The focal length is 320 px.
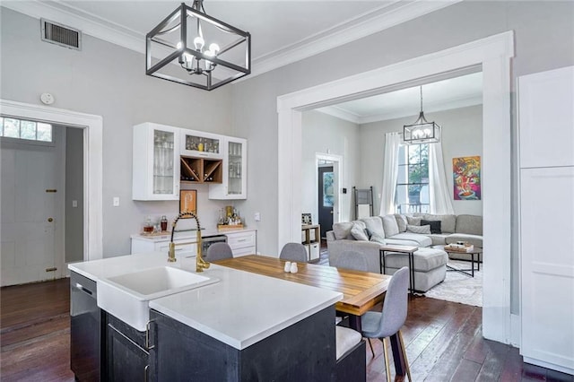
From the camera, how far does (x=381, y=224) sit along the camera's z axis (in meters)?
6.70

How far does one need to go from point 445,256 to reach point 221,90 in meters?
4.33

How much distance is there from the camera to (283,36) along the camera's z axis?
4039 mm

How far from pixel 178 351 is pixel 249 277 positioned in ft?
2.00

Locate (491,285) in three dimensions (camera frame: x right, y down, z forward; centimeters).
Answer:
(183, 85, 287)

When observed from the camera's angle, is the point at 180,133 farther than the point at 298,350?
Yes

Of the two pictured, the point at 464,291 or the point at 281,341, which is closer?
the point at 281,341

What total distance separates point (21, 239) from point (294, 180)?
414 cm

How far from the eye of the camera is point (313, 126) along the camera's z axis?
7223mm

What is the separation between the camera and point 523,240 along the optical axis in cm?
245

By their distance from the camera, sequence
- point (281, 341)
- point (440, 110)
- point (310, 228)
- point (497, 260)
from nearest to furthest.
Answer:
1. point (281, 341)
2. point (497, 260)
3. point (310, 228)
4. point (440, 110)

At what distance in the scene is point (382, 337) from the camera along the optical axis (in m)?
2.04

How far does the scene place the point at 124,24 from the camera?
374 cm

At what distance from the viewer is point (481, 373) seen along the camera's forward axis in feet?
7.89

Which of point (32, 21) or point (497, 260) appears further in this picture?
point (32, 21)

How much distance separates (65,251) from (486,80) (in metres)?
6.18

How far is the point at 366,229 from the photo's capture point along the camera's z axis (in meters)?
6.01

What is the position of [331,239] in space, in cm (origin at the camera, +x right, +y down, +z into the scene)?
(75, 82, 539)

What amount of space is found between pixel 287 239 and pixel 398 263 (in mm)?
1609

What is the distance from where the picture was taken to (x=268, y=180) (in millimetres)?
4809

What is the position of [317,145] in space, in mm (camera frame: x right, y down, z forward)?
(690, -1039, 7348)

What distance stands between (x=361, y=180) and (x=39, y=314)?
7.39m

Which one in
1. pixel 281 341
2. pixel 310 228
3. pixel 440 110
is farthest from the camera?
pixel 440 110
